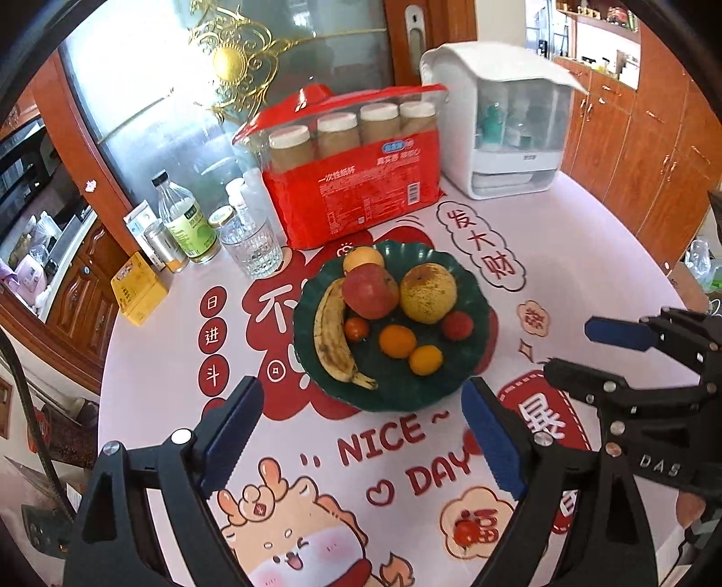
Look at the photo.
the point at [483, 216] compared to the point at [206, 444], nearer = The point at [206, 444]
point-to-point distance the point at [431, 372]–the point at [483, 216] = 0.31 m
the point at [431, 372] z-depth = 0.28 m
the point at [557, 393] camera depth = 0.25 m
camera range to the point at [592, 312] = 0.30 m
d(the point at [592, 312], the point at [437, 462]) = 0.30 m
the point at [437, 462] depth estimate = 0.24 m
